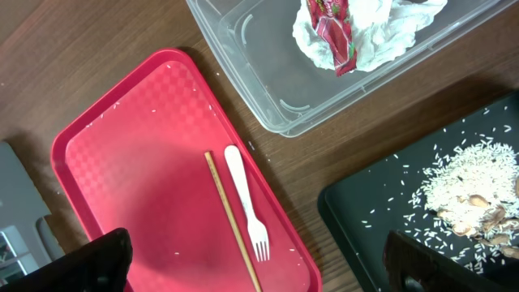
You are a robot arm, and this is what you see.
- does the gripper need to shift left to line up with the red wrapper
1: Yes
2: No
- 2
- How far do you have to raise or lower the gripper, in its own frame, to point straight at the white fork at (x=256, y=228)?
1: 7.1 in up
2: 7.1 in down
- 2
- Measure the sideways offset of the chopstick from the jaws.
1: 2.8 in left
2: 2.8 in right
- 1
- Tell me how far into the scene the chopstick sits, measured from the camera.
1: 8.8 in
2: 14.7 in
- 2
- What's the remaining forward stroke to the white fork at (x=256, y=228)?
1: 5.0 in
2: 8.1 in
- 2
